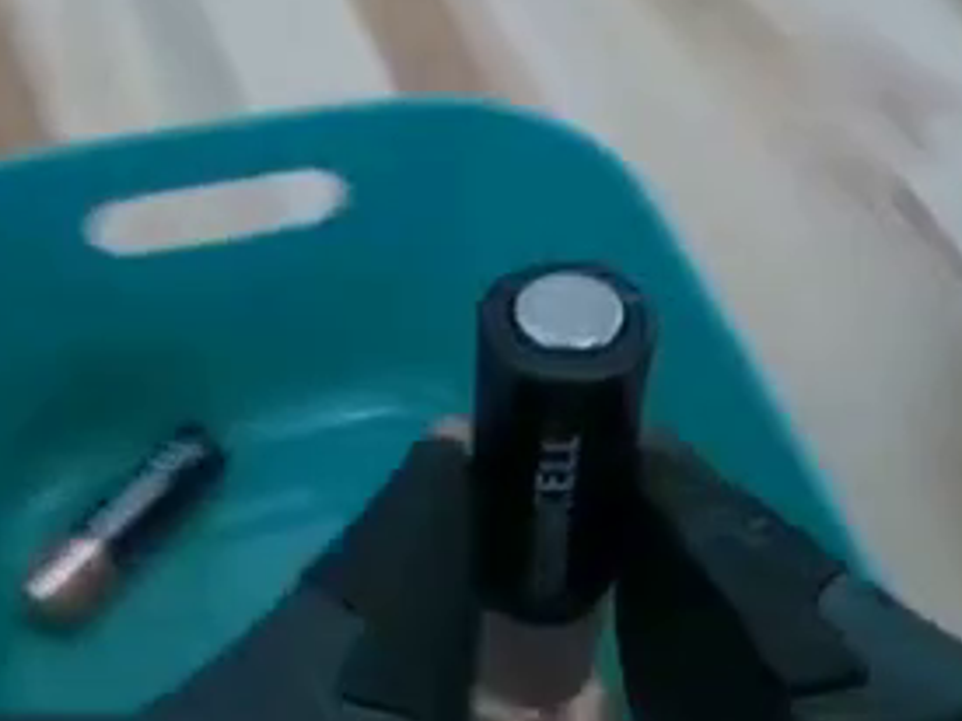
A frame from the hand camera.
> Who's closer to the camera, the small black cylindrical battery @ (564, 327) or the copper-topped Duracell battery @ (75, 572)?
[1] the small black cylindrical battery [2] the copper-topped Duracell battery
1
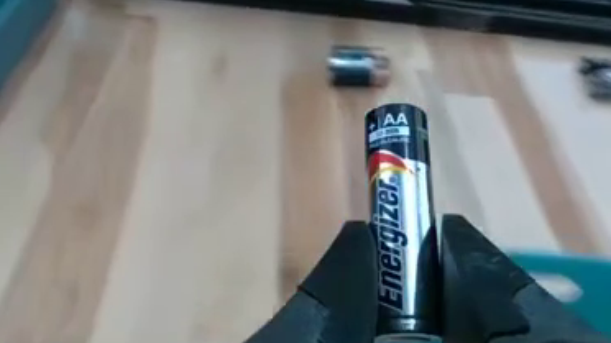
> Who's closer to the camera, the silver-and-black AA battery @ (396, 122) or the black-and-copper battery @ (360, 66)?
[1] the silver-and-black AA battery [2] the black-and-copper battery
1
